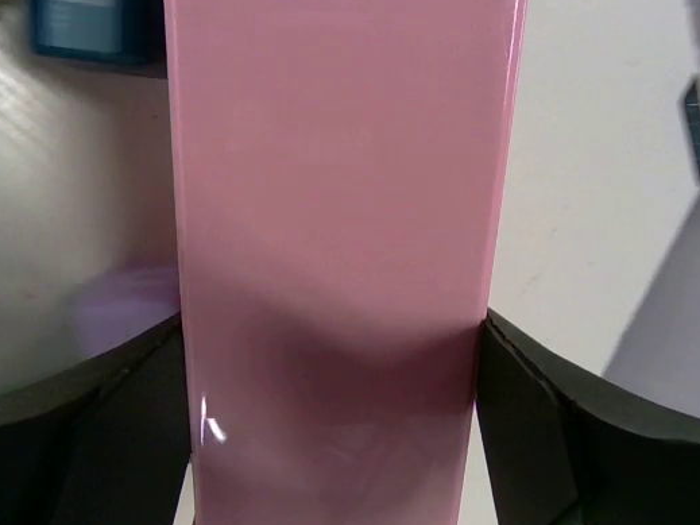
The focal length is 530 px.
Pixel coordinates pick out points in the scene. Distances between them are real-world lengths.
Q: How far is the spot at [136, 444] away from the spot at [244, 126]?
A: 6.4 cm.
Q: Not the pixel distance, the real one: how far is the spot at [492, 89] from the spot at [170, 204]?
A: 11.9 cm.
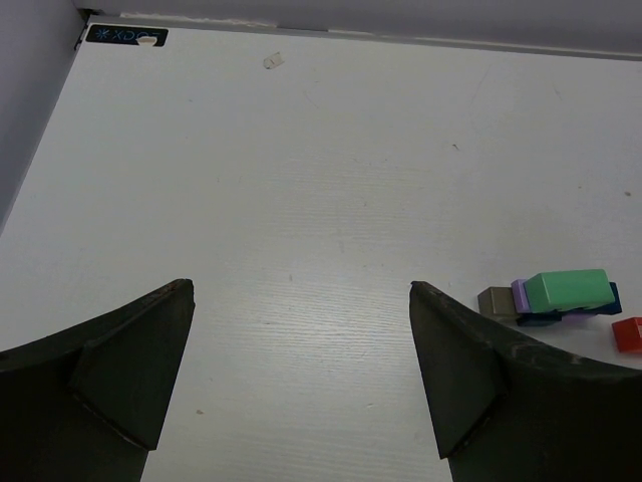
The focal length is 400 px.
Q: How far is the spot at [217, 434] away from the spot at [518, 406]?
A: 34.3 cm.
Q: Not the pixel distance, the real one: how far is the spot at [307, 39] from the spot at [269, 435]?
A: 50.1 cm.
